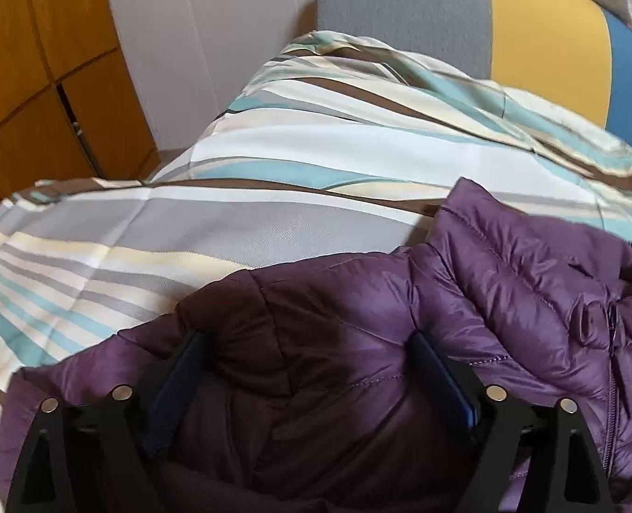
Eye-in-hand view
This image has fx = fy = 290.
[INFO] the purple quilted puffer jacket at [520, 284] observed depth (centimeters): 9.4
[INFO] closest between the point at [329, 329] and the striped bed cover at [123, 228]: point at [329, 329]
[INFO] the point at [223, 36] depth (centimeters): 77.4
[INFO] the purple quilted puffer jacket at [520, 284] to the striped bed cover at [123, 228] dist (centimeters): 23.0
